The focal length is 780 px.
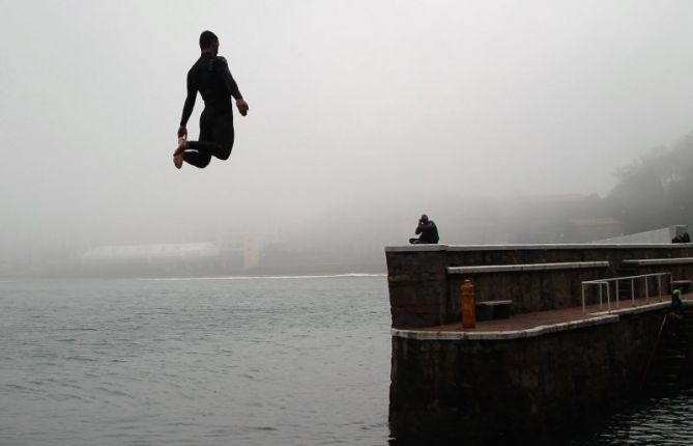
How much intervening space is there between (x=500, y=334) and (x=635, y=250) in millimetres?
13320

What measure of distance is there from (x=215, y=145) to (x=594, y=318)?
43.9 feet

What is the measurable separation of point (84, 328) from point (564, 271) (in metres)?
57.9

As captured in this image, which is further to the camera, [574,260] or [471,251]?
[574,260]

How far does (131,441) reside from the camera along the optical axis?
72.4 ft

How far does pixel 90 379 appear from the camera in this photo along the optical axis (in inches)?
1438

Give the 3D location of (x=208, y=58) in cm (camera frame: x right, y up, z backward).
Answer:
(-135, 161, -768)

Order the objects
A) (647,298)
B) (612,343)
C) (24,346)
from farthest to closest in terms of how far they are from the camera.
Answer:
(24,346)
(647,298)
(612,343)

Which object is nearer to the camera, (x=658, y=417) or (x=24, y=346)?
(x=658, y=417)

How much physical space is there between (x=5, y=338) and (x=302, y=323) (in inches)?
991

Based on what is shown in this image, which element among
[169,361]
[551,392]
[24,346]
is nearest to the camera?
[551,392]

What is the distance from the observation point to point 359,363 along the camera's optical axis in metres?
39.1

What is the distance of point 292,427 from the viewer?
23125 millimetres

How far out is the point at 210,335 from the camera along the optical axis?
6022cm

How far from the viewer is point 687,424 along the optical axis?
19812mm

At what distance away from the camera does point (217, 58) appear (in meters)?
7.57

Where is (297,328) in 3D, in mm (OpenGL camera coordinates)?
(-4086, -8825, -65875)

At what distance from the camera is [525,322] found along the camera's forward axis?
17.7 meters

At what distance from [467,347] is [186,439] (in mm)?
10154

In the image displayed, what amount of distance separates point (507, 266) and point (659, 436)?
542 cm

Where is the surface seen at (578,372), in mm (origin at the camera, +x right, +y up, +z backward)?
(5206, -3358, -17609)

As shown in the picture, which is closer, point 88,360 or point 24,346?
point 88,360

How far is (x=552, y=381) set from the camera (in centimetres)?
1641
